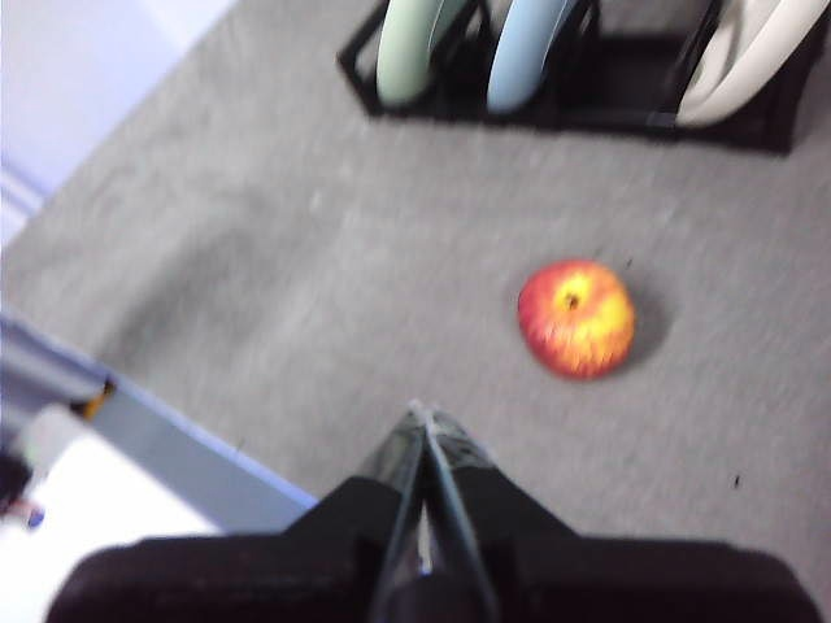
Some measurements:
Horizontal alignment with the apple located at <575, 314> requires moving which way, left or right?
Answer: right
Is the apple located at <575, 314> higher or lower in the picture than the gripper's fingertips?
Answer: higher
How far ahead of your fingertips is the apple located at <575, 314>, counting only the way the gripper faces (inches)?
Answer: 8.2 inches
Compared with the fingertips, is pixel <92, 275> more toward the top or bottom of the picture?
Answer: top
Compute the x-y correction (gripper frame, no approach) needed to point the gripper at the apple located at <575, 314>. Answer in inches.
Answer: right: 3.5 inches, down: 2.2 inches
